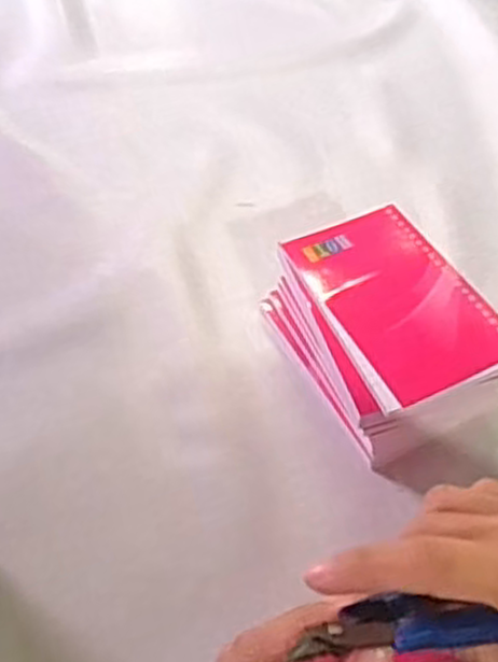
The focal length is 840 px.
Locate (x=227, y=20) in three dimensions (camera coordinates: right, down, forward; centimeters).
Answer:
(-2.0, -28.8, 75.5)

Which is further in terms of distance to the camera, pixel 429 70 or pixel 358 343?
pixel 429 70

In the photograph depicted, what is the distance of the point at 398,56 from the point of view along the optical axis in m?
0.706

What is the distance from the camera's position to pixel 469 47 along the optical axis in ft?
2.296

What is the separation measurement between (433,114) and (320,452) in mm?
310

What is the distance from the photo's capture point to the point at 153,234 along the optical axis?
58.2 centimetres

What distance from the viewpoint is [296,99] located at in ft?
2.214

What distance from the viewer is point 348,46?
0.725m

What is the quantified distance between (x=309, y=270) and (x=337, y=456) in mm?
105

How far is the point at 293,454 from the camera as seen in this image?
1.545ft

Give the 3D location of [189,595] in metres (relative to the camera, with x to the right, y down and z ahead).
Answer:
(-0.029, 0.128, 0.421)

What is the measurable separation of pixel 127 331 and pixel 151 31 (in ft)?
1.130

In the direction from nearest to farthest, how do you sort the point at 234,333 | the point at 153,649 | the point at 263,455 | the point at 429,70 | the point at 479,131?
the point at 153,649 < the point at 263,455 < the point at 234,333 < the point at 479,131 < the point at 429,70

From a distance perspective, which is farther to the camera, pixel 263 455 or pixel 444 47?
pixel 444 47

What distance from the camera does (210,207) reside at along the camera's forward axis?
1.962ft

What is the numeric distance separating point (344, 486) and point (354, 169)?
26.1cm

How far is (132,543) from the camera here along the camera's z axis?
444 mm

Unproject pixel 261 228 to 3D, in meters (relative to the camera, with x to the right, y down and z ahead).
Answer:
(0.009, -0.073, 0.584)

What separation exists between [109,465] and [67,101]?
1.113 ft

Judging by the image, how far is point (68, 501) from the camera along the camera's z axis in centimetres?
46.4

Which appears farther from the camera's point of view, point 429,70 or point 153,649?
point 429,70

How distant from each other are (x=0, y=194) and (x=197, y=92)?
7.46 inches

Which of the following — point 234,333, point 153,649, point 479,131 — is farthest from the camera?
point 479,131
